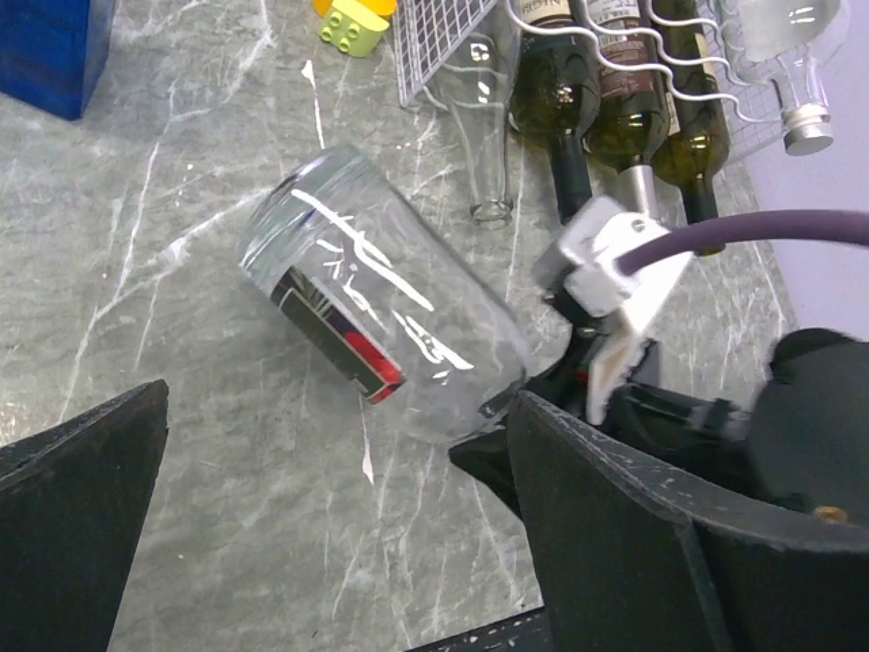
The distance separating the dark label seen at (x=300, y=299) from the fingertips is 14.4 cm.
The approach-axis offset between the TCP and the blue bottle is 22.7 cm.
To reach the blue bottle, the hand has to go left.
